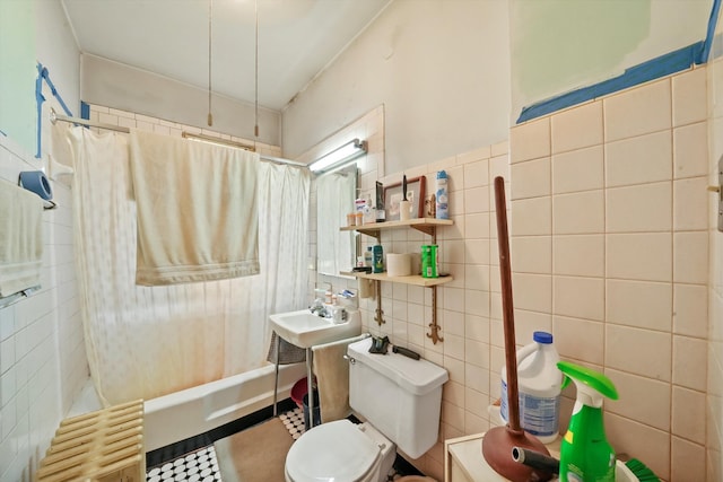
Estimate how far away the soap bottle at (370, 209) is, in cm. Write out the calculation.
Opposite edges: (368, 193), (369, 223)
Real size ≈ 18.2 cm
Size in pixels = sqrt((369 - 368)^2 + (223 - 193)^2) = 30 px
Focal length ≈ 250 px
Depth = focal length * real size / size in pixels = 250 * 18.2 / 30 = 151.7 cm
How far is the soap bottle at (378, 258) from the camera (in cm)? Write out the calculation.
Opposite edges: (377, 243), (378, 273)
Real size ≈ 17.3 cm
Size in pixels = sqrt((378 - 377)^2 + (273 - 243)^2) = 30 px
Depth = focal length * real size / size in pixels = 250 * 17.3 / 30 = 144.2 cm
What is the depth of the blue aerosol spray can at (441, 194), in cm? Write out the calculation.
Opposite edges: (441, 170), (442, 219)
Real size ≈ 22.9 cm
Size in pixels = sqrt((442 - 441)^2 + (219 - 170)^2) = 49 px
Depth = focal length * real size / size in pixels = 250 * 22.9 / 49 = 116.8 cm
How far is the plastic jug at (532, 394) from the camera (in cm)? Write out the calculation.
Opposite edges: (542, 331), (531, 435)
Real size ≈ 29.8 cm
Size in pixels = sqrt((542 - 531)^2 + (435 - 331)^2) = 105 px
Depth = focal length * real size / size in pixels = 250 * 29.8 / 105 = 71.0 cm
